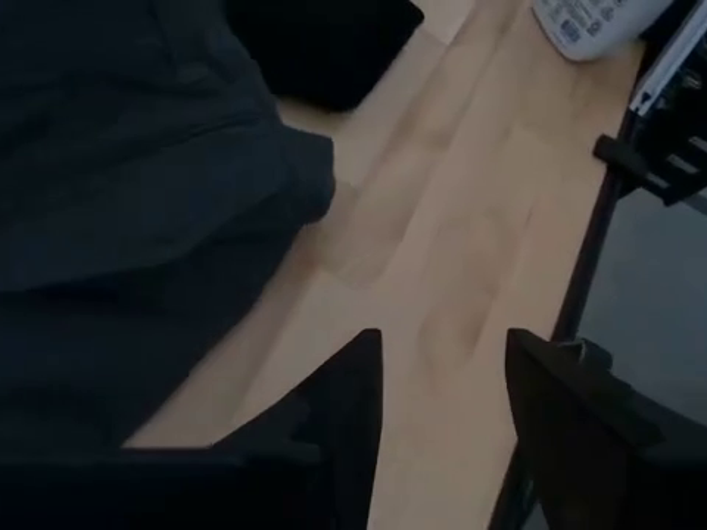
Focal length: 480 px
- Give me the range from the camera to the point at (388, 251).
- 38.6cm.
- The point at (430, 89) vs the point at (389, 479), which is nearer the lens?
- The point at (389, 479).
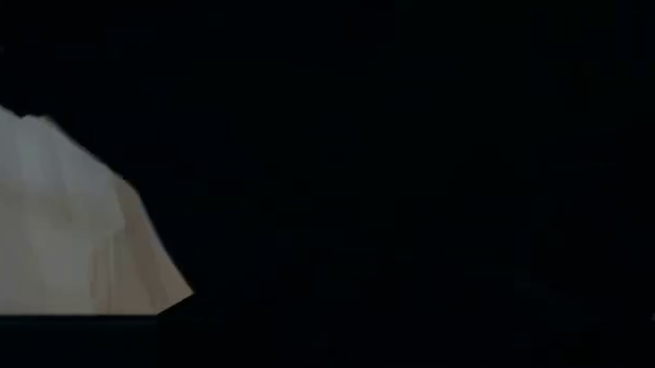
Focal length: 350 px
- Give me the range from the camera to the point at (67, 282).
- 24.0cm.
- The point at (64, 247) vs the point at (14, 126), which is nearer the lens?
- The point at (64, 247).
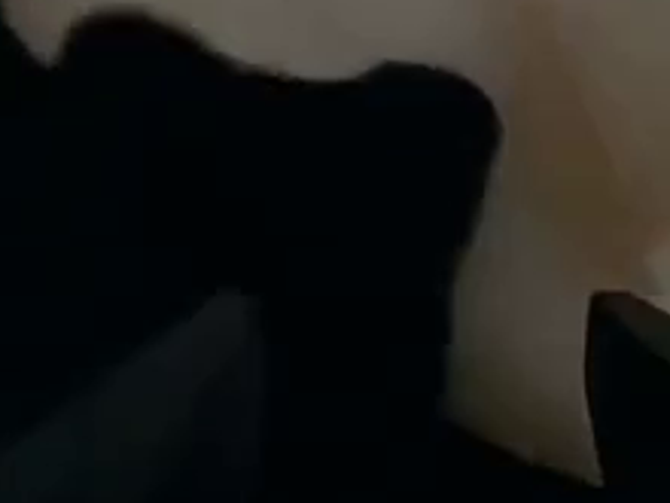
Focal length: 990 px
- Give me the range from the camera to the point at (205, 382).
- 8.1cm.
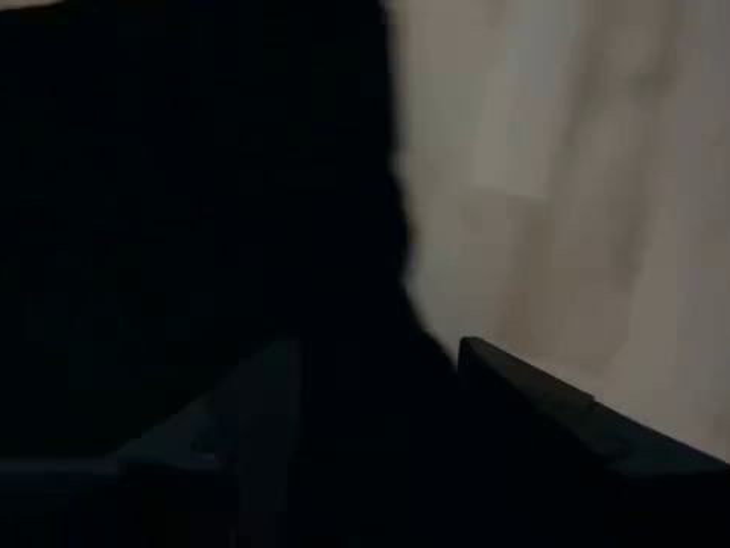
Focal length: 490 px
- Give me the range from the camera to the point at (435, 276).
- 25.0cm.
